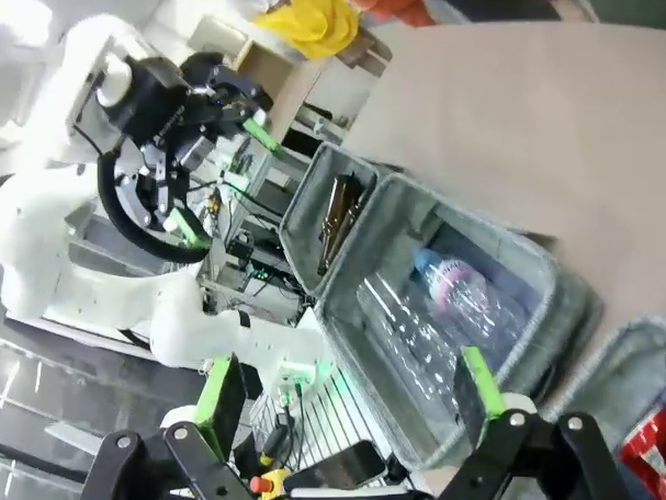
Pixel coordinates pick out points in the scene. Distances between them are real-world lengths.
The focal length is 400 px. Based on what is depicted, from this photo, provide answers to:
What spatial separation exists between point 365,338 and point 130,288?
48.7 centimetres

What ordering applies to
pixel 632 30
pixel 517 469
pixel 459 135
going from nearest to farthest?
pixel 517 469, pixel 632 30, pixel 459 135

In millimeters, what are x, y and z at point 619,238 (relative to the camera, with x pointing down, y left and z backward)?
(-12, -266, -305)

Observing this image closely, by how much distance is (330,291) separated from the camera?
52.9 centimetres

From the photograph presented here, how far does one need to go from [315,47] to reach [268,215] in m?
1.033

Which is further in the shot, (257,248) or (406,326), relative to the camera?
(257,248)

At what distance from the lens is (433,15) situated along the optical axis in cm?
102.7

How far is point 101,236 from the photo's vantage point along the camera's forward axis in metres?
4.689

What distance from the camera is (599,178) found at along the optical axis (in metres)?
0.344

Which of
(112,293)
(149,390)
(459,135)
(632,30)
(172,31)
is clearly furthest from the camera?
(172,31)

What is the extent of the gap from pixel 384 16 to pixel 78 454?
10.682 ft

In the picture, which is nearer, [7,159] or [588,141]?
[588,141]

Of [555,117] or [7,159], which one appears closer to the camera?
[555,117]

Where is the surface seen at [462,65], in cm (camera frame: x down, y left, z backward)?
(-32.5, -22.6, -62.5)

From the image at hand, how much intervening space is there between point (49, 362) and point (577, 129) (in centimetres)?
361.1

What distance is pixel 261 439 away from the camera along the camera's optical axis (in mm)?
994

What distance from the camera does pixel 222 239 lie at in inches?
88.95

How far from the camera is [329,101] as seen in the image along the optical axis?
232.2 centimetres

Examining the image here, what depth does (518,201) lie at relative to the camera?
432 mm

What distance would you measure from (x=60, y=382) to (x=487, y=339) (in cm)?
338.2

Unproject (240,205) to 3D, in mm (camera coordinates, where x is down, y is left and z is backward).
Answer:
(-243, 503, -2133)

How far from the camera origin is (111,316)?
2.257ft

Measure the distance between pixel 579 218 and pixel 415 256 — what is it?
0.227 meters
